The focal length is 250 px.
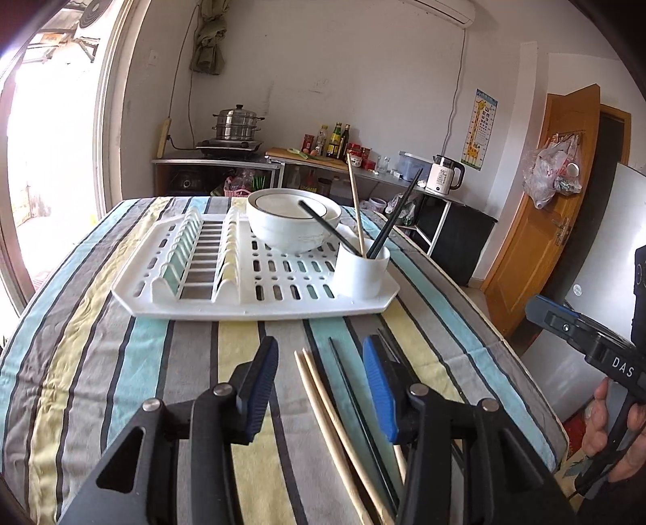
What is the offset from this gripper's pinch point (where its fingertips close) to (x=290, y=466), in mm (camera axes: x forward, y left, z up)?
(18, 22, -109)

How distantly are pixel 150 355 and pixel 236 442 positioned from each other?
197 millimetres

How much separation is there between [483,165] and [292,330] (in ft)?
7.10

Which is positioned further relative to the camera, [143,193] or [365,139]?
[365,139]

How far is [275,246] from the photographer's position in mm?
371

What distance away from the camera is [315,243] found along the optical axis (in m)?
0.37

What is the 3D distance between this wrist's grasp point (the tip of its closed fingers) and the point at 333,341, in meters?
0.14

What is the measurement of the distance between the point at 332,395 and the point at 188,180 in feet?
4.78

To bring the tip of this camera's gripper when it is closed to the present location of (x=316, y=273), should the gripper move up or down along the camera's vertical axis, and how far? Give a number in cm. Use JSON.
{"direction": "up", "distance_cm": 4.1}

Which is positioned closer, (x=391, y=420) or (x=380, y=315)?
(x=391, y=420)

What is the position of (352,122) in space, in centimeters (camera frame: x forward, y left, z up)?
(142.5, -22.5, 104.4)

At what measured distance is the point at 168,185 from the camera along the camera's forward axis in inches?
48.76

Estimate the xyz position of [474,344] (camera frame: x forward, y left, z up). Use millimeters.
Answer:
(305, -229, -98)

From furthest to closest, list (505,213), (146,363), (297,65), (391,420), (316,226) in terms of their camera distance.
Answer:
1. (505,213)
2. (297,65)
3. (316,226)
4. (146,363)
5. (391,420)

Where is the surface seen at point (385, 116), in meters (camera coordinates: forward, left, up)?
(1.404, -0.457, 1.103)

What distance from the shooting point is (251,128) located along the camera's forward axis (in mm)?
1200

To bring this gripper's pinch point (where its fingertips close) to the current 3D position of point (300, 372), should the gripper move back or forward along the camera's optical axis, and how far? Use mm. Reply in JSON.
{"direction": "forward", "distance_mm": 94}

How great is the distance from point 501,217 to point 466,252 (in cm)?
45.0

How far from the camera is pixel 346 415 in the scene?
0.641 ft

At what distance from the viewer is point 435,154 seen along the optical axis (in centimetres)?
154.7

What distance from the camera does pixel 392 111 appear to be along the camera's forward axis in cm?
137.9

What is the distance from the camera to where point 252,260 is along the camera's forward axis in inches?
14.28

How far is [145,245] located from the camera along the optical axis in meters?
0.33

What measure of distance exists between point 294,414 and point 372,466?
0.266 ft

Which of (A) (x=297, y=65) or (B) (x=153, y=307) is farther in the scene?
(A) (x=297, y=65)

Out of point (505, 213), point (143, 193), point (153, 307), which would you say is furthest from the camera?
point (505, 213)

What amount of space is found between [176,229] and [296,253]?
231mm
